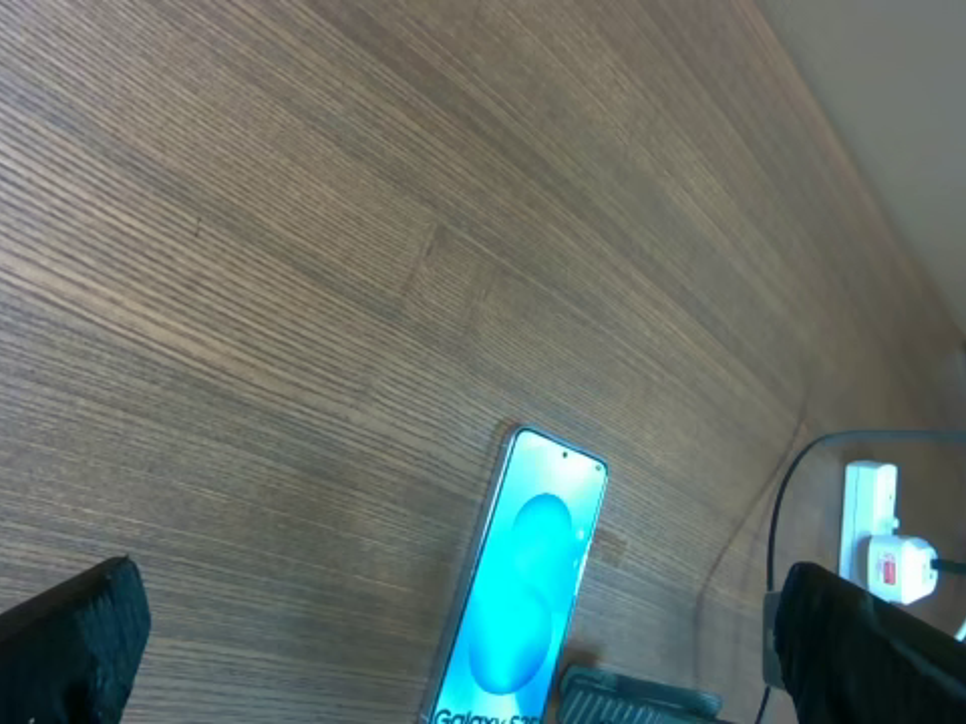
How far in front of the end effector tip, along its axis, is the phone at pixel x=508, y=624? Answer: approx. 0.15m
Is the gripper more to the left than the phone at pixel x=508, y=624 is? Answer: yes
